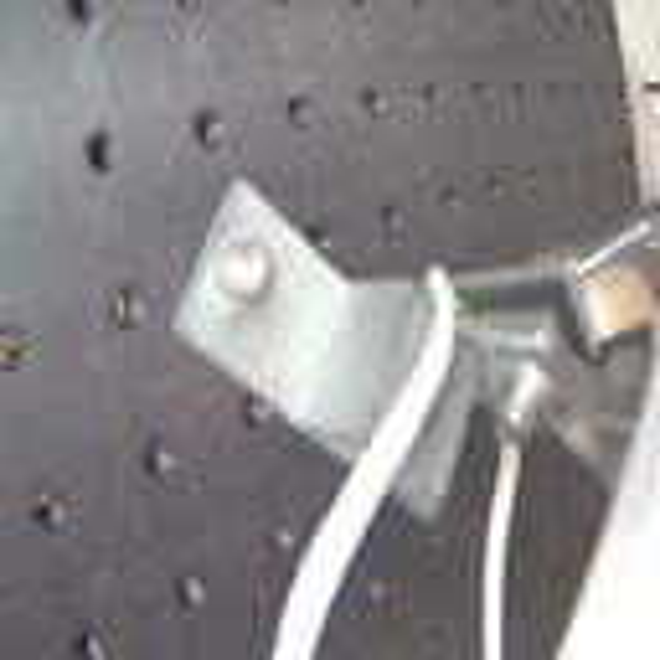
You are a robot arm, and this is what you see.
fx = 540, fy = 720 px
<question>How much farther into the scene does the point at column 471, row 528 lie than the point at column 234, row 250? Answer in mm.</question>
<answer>57</answer>
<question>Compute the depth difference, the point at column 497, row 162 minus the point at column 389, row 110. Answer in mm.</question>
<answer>28</answer>
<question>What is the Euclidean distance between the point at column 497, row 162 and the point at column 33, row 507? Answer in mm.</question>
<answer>151</answer>
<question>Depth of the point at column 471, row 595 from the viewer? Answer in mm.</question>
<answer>165</answer>
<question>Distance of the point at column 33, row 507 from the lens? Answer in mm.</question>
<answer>92</answer>
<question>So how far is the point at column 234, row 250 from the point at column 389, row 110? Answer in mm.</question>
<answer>58</answer>
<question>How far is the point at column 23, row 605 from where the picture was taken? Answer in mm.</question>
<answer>88</answer>
